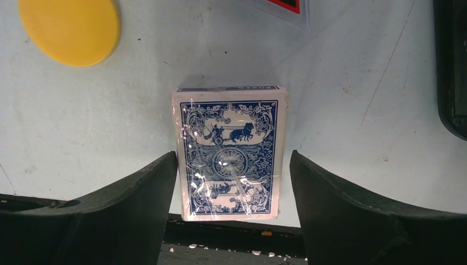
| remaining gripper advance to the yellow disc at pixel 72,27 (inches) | 2 |
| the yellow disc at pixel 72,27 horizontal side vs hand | left |
